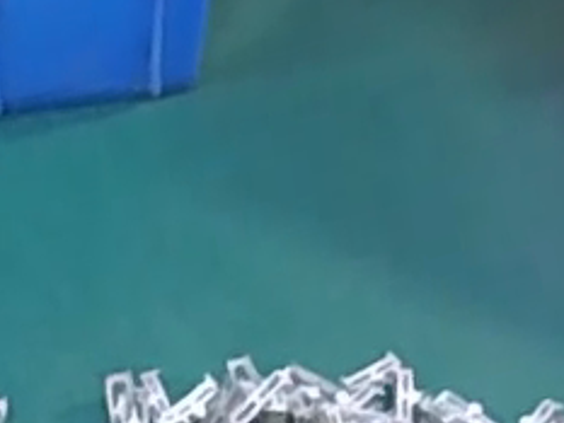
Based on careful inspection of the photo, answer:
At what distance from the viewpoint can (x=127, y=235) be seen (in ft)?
1.204

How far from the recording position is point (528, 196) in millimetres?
403

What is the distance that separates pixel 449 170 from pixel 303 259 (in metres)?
0.064

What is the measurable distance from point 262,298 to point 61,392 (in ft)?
0.194

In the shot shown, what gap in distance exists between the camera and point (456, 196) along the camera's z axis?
15.65 inches

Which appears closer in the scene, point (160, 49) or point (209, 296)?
point (209, 296)

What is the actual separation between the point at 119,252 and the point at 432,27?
15.1 centimetres

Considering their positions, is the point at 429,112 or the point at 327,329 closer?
the point at 327,329

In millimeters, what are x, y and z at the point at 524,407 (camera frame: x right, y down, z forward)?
(56, 46, 328)

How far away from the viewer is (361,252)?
372 millimetres

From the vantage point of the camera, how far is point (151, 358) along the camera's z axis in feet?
1.097

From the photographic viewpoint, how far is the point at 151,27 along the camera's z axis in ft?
1.273

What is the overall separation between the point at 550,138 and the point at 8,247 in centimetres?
16.9

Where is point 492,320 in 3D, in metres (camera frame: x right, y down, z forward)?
(0.054, 0.028, 0.357)

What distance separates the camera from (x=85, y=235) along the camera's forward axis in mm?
365

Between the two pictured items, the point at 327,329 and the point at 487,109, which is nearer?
the point at 327,329

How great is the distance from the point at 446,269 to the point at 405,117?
0.069 m

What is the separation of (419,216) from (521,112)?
65mm

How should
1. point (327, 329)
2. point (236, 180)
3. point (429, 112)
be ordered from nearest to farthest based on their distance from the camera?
point (327, 329) → point (236, 180) → point (429, 112)

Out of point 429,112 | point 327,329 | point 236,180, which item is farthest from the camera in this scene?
point 429,112

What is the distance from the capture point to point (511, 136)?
42.3 centimetres

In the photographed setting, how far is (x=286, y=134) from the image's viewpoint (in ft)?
1.335

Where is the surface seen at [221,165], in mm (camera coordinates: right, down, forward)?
(-17, -13, 391)
